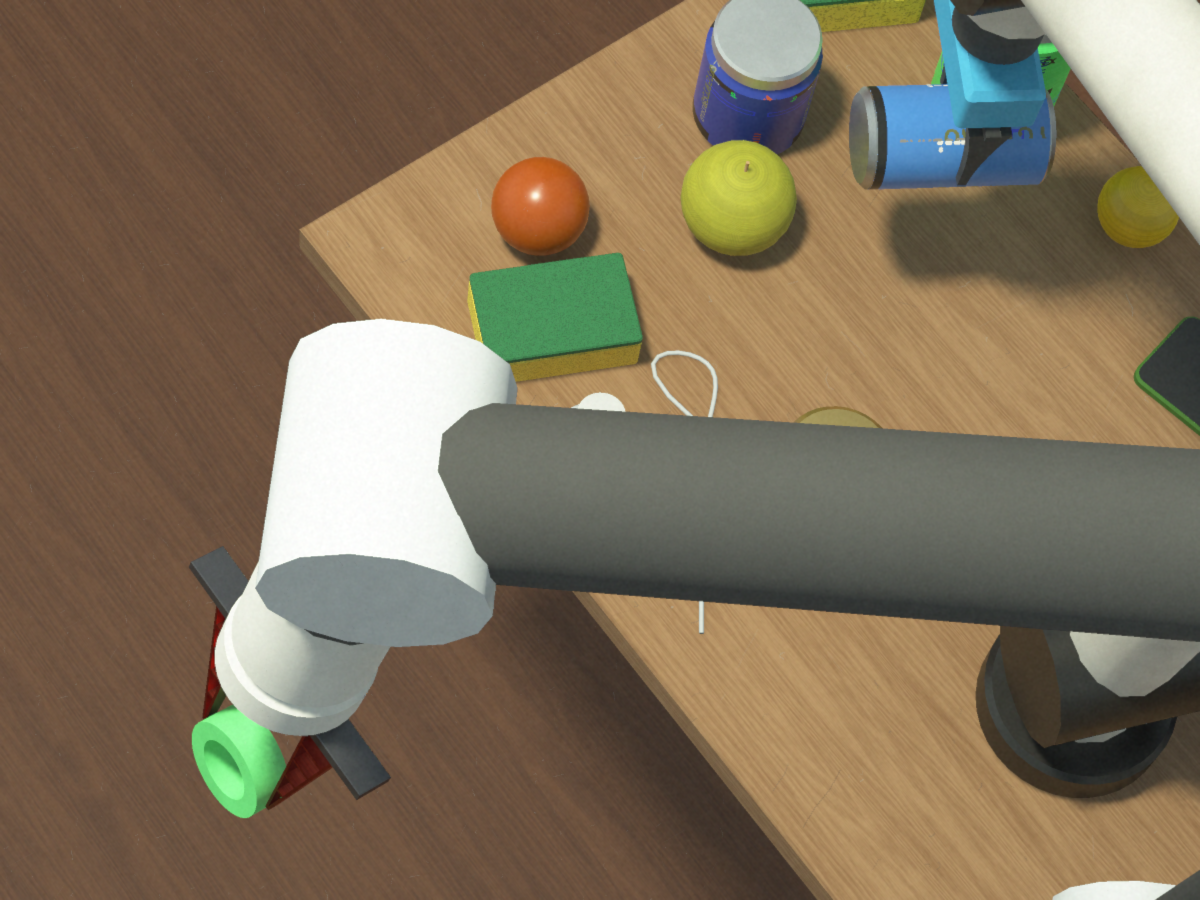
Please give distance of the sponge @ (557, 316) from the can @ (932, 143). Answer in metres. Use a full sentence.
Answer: A string stretched from the sponge @ (557, 316) to the can @ (932, 143) would measure 0.3 m.
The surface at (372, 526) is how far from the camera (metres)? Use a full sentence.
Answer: The surface at (372, 526) is at a depth of 1.0 m.
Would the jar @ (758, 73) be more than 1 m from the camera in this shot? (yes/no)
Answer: yes
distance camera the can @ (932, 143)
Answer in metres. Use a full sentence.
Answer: In this image, the depth of the can @ (932, 143) is roughly 1.7 m.
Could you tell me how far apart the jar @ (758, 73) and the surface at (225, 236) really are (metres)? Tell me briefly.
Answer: Straight-line distance, the jar @ (758, 73) to the surface at (225, 236): 1.1 m.
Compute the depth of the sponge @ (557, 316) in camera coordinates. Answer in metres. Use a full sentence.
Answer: The sponge @ (557, 316) sits 1.8 m from the camera.
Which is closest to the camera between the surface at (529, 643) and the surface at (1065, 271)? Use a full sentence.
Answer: Of the surface at (529, 643) and the surface at (1065, 271), the one in front from the camera's view is the surface at (1065, 271).
